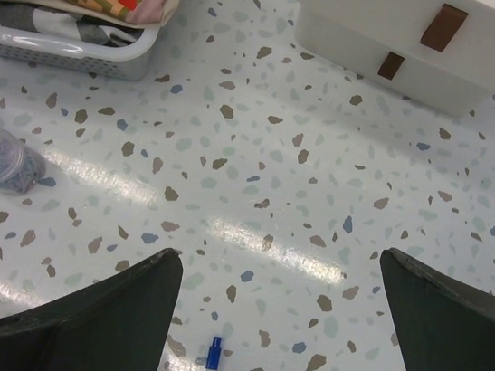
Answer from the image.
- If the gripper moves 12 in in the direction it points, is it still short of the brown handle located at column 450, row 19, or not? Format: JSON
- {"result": false}
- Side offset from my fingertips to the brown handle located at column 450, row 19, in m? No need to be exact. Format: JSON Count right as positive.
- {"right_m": 0.13}
